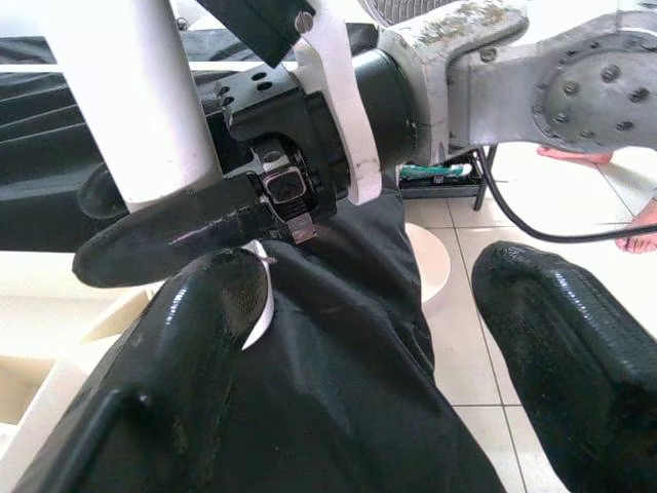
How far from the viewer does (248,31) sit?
11.5 cm

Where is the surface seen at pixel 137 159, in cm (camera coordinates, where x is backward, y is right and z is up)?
(-12.8, -6.0, 2.7)

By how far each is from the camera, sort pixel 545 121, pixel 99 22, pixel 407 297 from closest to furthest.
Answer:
pixel 99 22, pixel 545 121, pixel 407 297

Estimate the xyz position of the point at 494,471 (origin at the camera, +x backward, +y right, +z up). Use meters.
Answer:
(-0.188, 0.073, -0.101)

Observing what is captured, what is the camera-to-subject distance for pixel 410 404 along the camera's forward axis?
0.667 ft

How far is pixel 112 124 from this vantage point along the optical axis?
0.402 ft

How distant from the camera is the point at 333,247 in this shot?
0.28 metres

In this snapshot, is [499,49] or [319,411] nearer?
[499,49]

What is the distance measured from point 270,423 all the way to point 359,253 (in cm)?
12.1

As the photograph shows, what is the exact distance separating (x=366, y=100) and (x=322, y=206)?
39mm

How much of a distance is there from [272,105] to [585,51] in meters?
0.10

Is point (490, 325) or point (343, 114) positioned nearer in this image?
point (490, 325)

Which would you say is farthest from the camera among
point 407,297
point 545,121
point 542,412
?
point 407,297

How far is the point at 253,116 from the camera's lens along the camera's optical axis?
12.7 cm

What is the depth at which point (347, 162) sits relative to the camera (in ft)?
0.46

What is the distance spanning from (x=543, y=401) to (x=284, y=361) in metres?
0.16

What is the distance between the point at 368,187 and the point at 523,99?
6.3 cm

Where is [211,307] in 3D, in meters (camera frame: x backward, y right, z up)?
(-0.072, -0.021, -0.010)

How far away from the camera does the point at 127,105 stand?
0.12 metres

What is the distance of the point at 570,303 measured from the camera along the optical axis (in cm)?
6.8

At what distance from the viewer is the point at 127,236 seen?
0.439 ft

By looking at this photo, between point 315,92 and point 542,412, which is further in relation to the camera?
point 315,92

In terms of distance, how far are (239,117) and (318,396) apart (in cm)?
13.4
